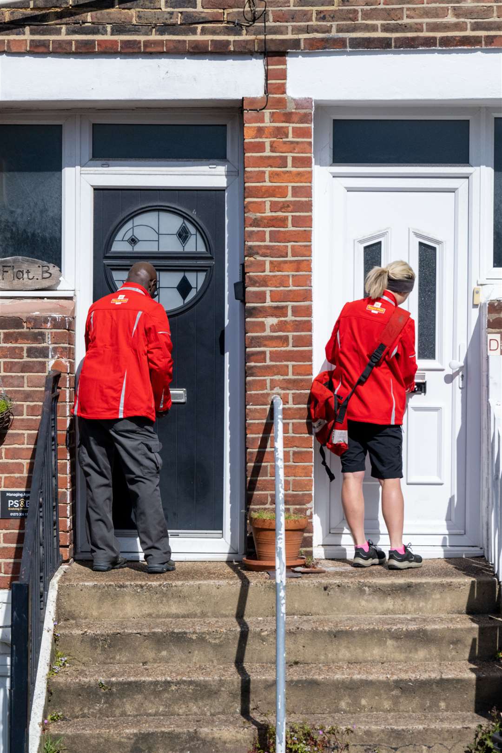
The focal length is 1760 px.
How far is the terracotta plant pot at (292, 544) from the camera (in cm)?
996.1
